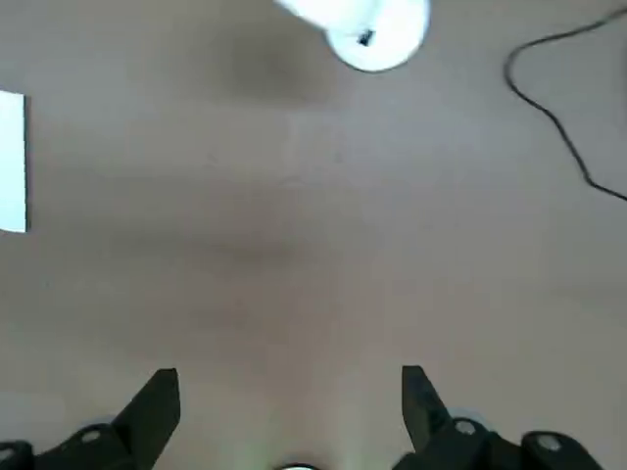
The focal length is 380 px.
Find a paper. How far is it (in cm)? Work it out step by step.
Position in the image: (13, 162)
Edges: (14, 92), (14, 232)
Size in pixels = 232 - 92 = 140 px
Actual size ≈ 21.7 cm
Distance from the camera = focal length · actual size / size in pixels = 380 · 21.7 / 140 = 58.9 cm
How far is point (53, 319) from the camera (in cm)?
64.4
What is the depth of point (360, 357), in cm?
62.4
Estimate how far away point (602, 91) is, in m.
0.52
